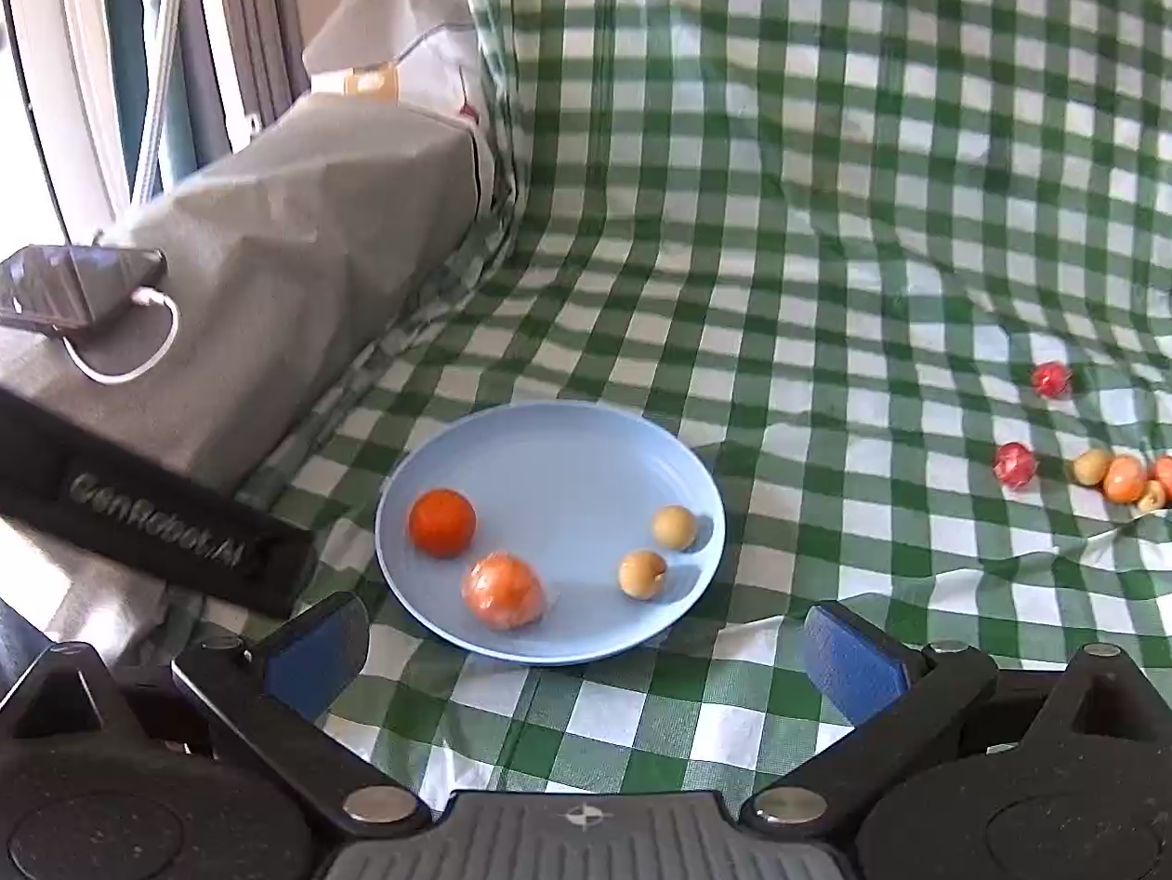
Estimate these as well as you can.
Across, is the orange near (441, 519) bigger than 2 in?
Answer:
No.
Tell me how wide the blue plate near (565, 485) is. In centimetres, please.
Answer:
19.0 cm.
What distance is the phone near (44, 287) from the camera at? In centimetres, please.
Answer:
31.0 cm.
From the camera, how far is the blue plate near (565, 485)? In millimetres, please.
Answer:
420 mm.
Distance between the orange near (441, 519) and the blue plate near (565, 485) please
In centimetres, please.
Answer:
8.3 cm.
